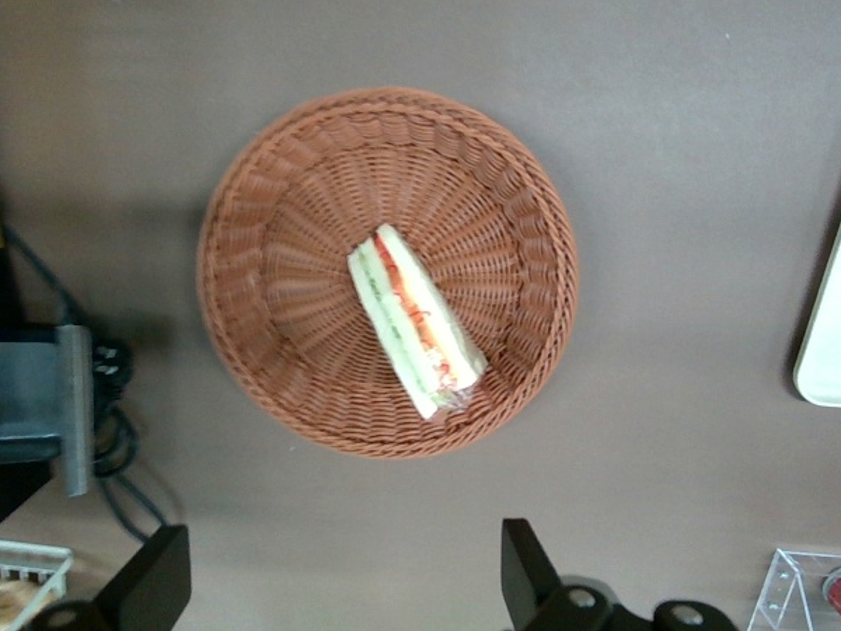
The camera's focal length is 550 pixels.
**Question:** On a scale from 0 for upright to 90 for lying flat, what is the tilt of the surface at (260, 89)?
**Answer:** 90°

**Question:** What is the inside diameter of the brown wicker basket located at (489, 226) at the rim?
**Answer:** 27.3 cm

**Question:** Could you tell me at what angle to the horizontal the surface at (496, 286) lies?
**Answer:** 6°

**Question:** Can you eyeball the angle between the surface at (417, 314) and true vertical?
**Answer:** 50°

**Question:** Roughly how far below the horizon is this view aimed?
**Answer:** 72°

